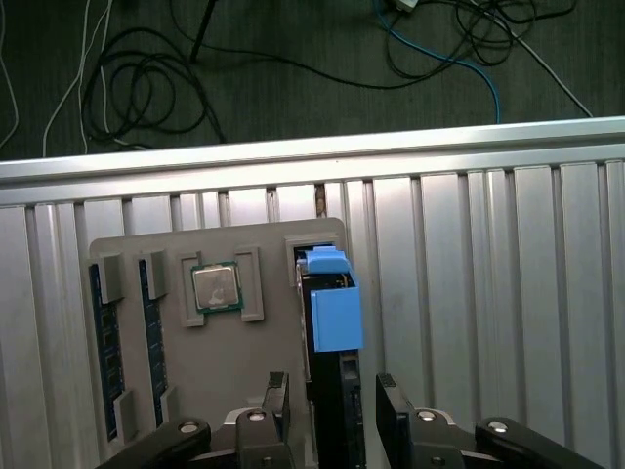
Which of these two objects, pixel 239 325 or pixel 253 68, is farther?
pixel 253 68

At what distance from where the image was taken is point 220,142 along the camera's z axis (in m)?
1.146

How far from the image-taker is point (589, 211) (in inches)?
12.78

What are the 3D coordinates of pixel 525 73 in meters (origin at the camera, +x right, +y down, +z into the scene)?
(0.645, -0.501, 1.154)

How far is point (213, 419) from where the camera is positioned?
32.0 cm

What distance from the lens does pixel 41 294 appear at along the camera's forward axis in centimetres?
31.8

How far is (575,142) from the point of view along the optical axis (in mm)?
323

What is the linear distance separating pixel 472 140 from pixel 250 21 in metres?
1.040

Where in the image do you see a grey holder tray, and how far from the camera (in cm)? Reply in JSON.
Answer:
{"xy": [265, 245], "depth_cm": 31.4}

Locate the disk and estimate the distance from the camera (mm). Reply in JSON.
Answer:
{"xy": [334, 317], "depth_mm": 163}

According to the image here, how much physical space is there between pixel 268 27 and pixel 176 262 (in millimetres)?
1055

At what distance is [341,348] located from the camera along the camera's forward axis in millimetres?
163

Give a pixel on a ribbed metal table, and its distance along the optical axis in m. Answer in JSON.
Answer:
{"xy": [488, 294], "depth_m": 0.326}

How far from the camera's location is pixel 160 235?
1.024 feet

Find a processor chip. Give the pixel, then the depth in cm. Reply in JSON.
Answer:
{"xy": [216, 285], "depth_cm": 30.1}

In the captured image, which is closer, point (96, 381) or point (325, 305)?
point (325, 305)

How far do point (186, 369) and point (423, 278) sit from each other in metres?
0.212

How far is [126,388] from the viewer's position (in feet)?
1.032

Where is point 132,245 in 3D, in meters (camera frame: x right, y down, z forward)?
(-0.145, 0.005, 0.310)

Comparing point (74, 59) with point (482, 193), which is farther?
point (74, 59)

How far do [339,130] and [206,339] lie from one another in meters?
0.941
